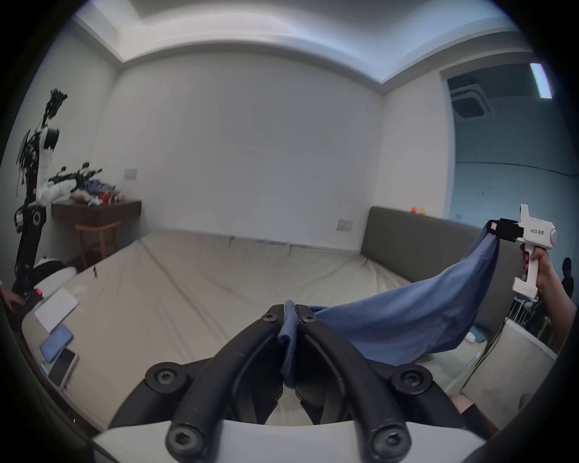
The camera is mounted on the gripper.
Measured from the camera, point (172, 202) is 128.8 cm away.
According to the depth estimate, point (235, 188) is 138.0 cm from the camera.
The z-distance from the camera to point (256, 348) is 6.4 cm.
